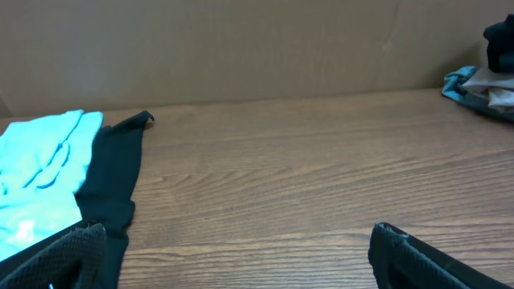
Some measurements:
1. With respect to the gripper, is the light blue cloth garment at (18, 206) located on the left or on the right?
left
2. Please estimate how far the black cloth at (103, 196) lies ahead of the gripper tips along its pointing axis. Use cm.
around 21.1cm
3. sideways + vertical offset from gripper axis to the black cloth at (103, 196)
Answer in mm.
170mm left, 155mm down
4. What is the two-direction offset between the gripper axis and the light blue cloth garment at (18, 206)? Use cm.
24.5cm left, 13.7cm down
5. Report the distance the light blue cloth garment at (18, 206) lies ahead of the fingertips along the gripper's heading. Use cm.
around 17.2cm
